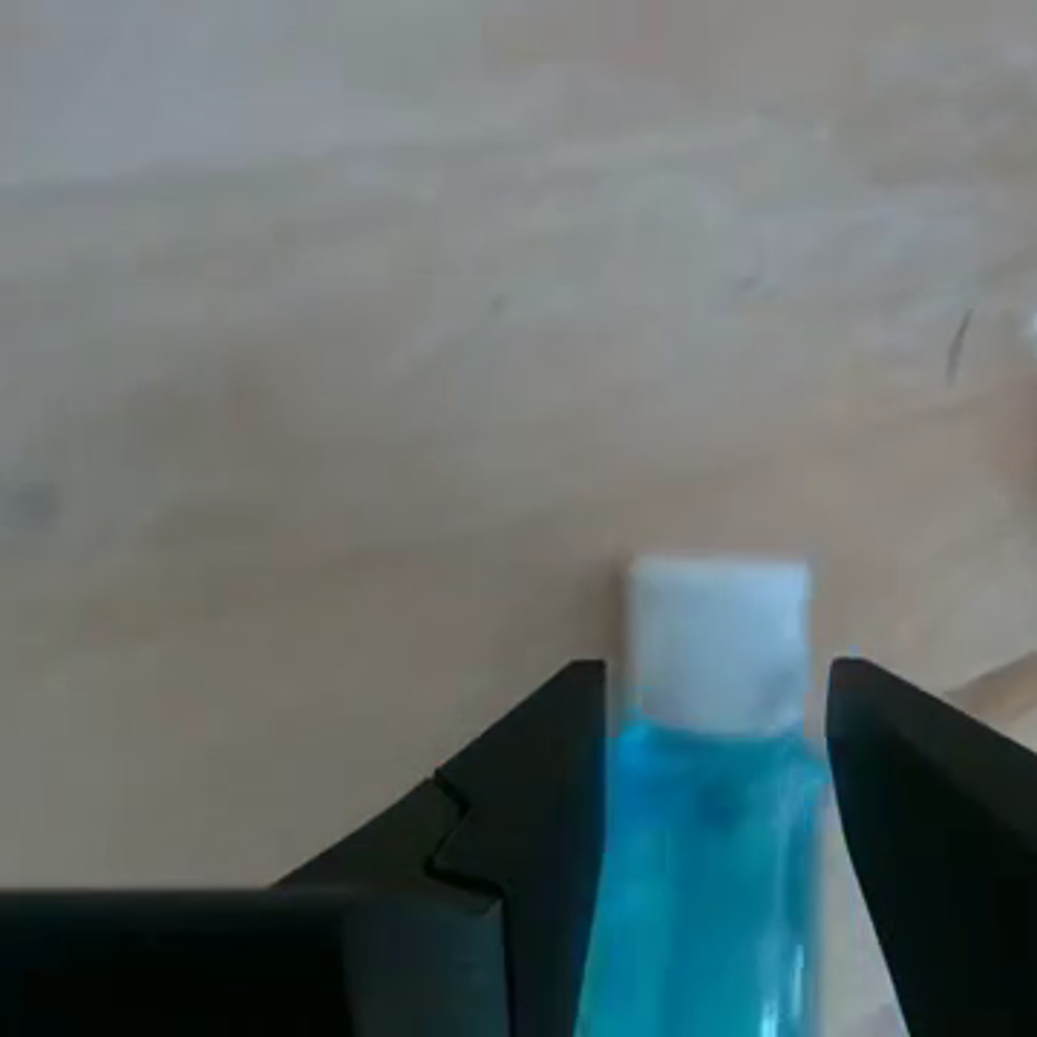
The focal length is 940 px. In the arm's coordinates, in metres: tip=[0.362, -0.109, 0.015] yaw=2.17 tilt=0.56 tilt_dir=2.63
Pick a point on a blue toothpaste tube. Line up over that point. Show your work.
Blue toothpaste tube: pixel (710, 836)
Going straight down, the gripper lands at: (678, 675)
Gap right in the picture ≈ 0.003 m
Gap up in the picture ≈ -0.021 m
Picture right, in the arm's axes = (cos(yaw), sin(yaw)) = (cos(2.17), sin(2.17)) = (-0.564, 0.826)
Picture up, in the arm's axes = (-sin(yaw), cos(yaw)) = (-0.826, -0.564)
Move = gap right × picture right + gap up × picture up = 0.003 × (-0.564, 0.826) + (-0.021) × (-0.826, -0.564) = (0.016, 0.014) m
Goal = tip + move = (0.362, -0.109) + (0.016, 0.014) = (0.378, -0.095) m
Distance to move = √(0.016² + 0.014²) = 0.021 m
Lined up before moving (within 0.02 m)? 0.021 ≥ 0.02, so no
